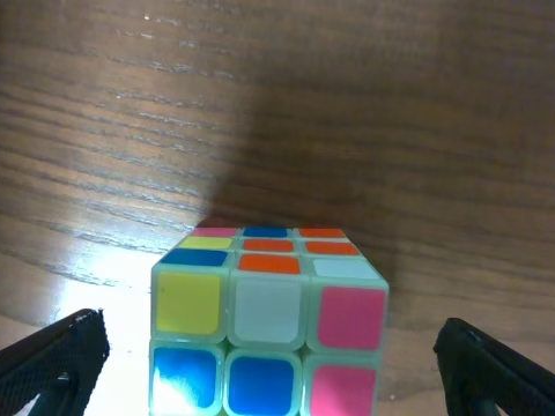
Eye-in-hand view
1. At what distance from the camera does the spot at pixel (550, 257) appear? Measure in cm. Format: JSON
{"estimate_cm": 14.5}
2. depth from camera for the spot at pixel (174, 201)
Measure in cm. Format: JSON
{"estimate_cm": 14.0}
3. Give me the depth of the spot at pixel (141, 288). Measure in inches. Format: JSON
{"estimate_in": 5.7}
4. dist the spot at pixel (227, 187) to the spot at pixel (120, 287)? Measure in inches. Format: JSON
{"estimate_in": 2.3}
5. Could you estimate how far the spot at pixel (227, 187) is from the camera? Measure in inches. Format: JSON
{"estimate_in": 5.5}
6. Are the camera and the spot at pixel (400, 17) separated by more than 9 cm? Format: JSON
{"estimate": true}
